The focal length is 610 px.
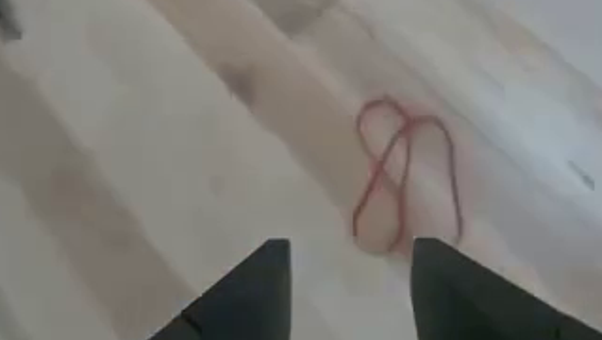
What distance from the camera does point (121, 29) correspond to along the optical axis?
0.372 metres

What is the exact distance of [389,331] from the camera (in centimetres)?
29.3

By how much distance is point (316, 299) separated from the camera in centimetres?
30.5

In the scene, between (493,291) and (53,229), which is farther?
(53,229)

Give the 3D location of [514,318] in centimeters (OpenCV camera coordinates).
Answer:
(2.6, 1.8, 7.5)

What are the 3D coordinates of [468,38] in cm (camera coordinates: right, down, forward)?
(8.7, -6.8, 31.5)

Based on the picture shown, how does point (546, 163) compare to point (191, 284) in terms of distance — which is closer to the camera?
point (546, 163)

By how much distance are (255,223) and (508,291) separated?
0.243 m

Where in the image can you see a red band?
(402, 172)

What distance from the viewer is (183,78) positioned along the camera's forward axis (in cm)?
35.3

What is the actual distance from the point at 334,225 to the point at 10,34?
251 millimetres

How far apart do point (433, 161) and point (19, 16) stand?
282 mm

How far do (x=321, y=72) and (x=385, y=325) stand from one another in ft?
0.445

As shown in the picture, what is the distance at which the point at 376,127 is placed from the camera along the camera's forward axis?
31.7cm

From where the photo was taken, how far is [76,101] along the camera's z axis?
36.8cm

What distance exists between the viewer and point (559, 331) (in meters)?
0.072

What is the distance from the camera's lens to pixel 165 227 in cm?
33.4

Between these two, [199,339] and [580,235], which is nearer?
[199,339]
